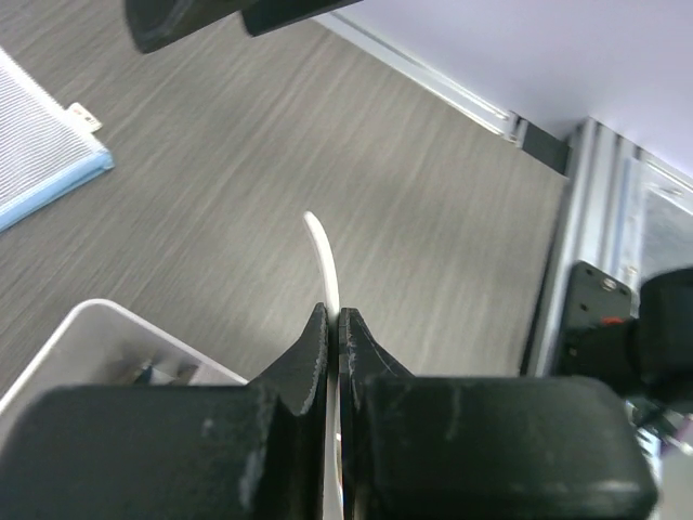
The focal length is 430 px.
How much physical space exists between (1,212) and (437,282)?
0.320 m

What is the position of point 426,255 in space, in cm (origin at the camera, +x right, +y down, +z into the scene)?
(6.8, -0.6, 36.8)

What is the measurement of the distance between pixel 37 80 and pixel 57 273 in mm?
160

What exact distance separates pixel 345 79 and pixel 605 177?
312 millimetres

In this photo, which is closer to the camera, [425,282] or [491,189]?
[425,282]

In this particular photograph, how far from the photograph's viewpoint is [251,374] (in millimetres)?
290

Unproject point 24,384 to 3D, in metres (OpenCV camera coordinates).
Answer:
(-0.107, 0.040, 0.140)

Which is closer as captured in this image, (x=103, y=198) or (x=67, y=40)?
(x=103, y=198)

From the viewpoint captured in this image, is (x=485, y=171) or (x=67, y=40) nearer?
(x=67, y=40)

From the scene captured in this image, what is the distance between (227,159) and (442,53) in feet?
1.036

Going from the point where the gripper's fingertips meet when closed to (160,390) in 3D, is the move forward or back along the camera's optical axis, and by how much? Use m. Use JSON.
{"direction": "back", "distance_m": 0.115}

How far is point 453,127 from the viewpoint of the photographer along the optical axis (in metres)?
0.437

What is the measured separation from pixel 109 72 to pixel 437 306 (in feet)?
1.084

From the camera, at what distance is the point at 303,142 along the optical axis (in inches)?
14.73

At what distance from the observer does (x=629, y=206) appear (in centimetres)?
47.1

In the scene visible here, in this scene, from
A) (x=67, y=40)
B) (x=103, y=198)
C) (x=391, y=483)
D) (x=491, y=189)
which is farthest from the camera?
(x=491, y=189)

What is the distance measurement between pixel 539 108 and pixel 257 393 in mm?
571

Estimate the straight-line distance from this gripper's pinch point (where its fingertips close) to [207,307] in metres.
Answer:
0.177

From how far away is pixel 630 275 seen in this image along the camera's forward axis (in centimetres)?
43.0

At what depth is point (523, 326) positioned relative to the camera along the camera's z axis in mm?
371

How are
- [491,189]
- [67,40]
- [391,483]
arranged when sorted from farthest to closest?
[491,189], [67,40], [391,483]

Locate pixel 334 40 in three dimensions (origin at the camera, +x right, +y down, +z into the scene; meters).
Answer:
(-0.014, -0.227, 0.433)

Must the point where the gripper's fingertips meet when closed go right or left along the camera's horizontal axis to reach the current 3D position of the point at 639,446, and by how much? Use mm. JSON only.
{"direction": "right", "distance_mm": 26}

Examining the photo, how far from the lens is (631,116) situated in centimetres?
49.2

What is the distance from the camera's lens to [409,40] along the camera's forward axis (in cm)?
51.0

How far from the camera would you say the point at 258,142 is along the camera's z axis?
1.181 ft

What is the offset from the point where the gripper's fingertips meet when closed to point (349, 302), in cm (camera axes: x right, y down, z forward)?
(0.5, 1.3, 18.1)
